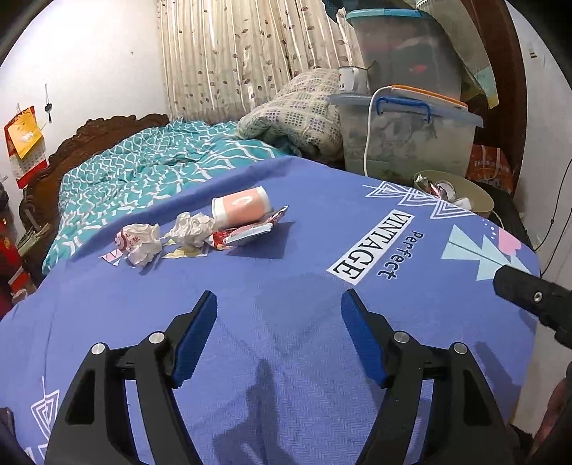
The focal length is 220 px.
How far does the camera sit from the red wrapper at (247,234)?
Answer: About 10.0 inches.
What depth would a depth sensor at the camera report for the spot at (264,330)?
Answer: About 6.9 inches.
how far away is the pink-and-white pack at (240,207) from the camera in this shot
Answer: About 11.9 inches.
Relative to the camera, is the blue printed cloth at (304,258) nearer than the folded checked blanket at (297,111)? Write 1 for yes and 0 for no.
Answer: 1
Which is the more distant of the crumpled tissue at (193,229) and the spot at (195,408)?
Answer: The crumpled tissue at (193,229).
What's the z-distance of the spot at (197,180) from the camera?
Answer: About 21.7 inches.
